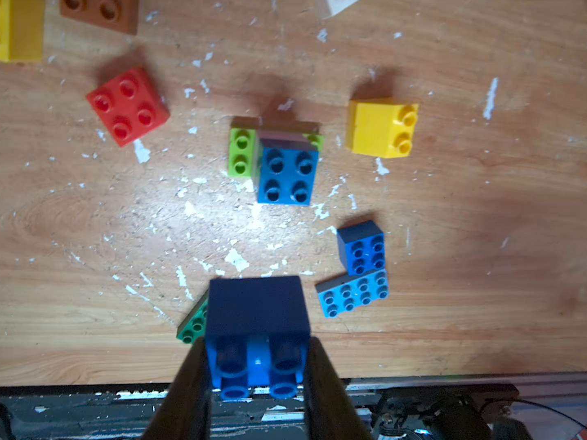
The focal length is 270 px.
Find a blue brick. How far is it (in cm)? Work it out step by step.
Pixel: (259, 322)
Endpoints: (205, 339), (309, 336)
Size in pixels = √((309 − 205)² + (339 − 336)²) = 104 px
Real size ≈ 3.1 cm
Distance = focal length × real size ÷ size in pixels = 270 × 3.1 ÷ 104 = 8.0 cm
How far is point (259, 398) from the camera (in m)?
0.317
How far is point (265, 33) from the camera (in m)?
0.168
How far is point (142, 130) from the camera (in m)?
0.161
